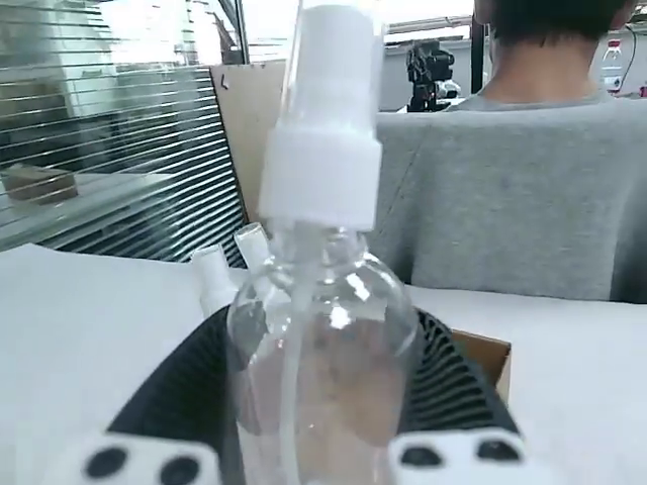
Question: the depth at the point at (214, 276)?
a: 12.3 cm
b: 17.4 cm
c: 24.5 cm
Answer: c: 24.5 cm

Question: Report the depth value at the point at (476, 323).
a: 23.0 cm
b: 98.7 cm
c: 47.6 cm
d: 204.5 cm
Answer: c: 47.6 cm

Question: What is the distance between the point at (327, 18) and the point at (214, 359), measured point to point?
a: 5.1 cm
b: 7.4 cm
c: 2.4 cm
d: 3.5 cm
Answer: b: 7.4 cm

